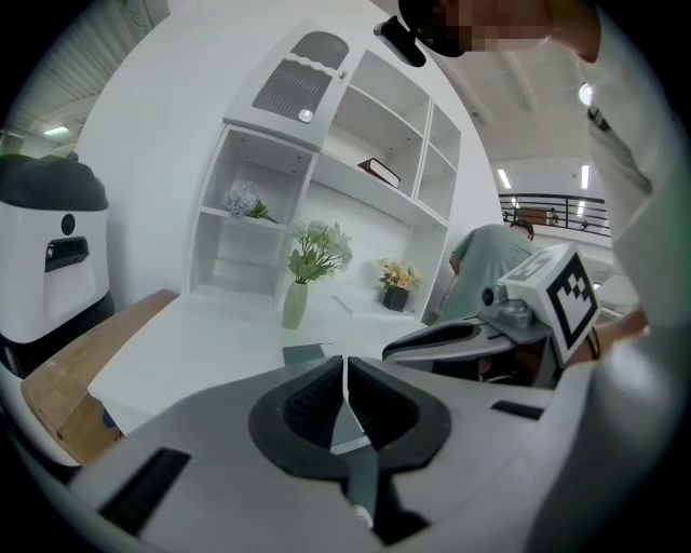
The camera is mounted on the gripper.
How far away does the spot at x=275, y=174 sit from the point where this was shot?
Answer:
Depth: 579mm.
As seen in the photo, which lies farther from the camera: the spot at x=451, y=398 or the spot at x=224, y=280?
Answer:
The spot at x=224, y=280, I'd say.
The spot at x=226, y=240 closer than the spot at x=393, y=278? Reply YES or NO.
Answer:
YES
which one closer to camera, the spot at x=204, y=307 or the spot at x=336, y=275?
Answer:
The spot at x=204, y=307, I think.
